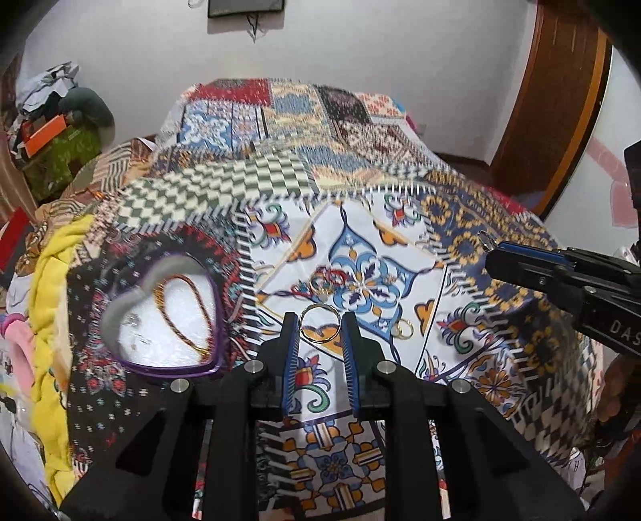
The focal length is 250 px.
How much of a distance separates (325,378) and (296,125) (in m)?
0.562

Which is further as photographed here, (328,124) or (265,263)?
(328,124)

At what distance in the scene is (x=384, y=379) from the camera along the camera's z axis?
0.073m

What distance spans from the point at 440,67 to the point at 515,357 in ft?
5.975

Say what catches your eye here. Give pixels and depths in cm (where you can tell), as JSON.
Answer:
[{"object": "purple heart-shaped box", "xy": [168, 317], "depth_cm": 14.8}, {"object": "plain gold ring", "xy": [305, 333]}, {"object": "yellow cloth", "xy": [56, 281]}, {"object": "patterned bedspread", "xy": [361, 180], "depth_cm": 29.5}, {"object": "twisted cord necklace", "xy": [200, 305]}]

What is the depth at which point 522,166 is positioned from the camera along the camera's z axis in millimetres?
1367

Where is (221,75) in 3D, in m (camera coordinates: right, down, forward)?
(-0.560, -1.024, 1.018)

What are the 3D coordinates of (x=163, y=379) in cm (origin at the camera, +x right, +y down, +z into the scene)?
(-10.5, 8.0, 12.3)

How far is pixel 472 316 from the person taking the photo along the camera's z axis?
18.2cm

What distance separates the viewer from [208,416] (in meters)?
0.062

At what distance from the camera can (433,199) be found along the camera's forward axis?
11.07 inches

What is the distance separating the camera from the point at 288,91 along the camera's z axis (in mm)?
616

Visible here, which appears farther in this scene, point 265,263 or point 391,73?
point 391,73

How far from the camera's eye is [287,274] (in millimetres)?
211

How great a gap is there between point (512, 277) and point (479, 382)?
0.099m

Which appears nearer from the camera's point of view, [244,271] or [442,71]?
[244,271]

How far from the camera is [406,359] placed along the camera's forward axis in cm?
17.0

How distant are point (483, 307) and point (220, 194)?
0.926ft
